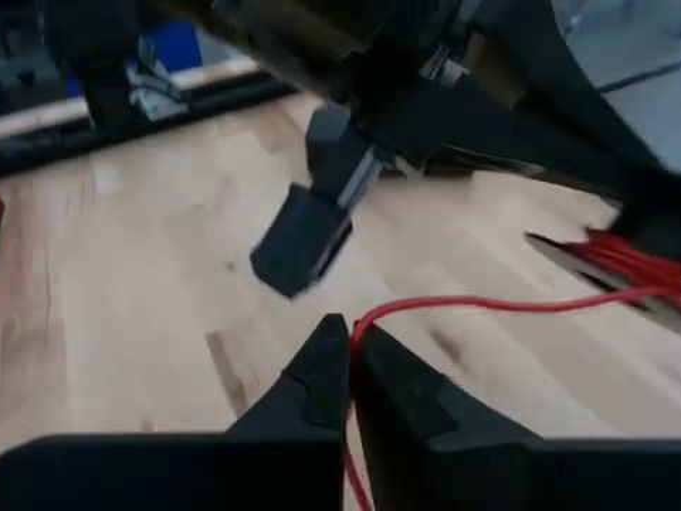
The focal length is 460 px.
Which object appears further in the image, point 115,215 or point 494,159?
point 115,215

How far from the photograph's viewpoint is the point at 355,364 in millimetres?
88

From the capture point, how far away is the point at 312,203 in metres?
0.141

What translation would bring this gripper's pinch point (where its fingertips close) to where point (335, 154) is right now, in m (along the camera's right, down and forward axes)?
(-0.004, -0.054, 0.049)

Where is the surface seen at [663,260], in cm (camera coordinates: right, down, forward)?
(9.1, 0.1, 13.6)

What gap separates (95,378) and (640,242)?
0.982ft

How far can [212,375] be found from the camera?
0.286 m

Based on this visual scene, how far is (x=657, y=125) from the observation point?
6.498 ft

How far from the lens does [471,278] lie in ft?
1.115

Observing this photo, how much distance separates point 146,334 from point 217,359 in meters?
0.060

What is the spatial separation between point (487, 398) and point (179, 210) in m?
0.306

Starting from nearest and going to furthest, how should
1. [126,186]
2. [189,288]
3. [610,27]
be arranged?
[189,288] → [126,186] → [610,27]

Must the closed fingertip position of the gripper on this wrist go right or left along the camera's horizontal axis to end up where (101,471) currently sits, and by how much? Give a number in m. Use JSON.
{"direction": "left", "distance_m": 0.021}

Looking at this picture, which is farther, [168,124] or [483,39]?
[168,124]

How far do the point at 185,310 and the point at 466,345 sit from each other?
196mm

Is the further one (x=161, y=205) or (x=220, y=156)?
(x=220, y=156)

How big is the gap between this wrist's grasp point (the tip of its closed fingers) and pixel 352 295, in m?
0.223

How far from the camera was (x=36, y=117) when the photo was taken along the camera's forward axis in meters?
0.577

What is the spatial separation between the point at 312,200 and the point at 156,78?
1.633 feet

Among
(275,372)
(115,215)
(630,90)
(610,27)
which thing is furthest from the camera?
(610,27)

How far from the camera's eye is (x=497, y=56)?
0.141 metres

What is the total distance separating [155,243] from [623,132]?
346 mm

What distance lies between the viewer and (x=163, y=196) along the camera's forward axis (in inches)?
17.25

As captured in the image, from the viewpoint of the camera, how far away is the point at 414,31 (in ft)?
0.452

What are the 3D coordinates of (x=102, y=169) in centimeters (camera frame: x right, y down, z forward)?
(-26.0, -9.4, 48.4)

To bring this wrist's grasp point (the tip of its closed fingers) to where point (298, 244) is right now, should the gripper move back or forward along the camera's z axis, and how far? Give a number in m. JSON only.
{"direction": "forward", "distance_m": 0.033}

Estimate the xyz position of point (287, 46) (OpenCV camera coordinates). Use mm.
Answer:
(-17, -66, 144)
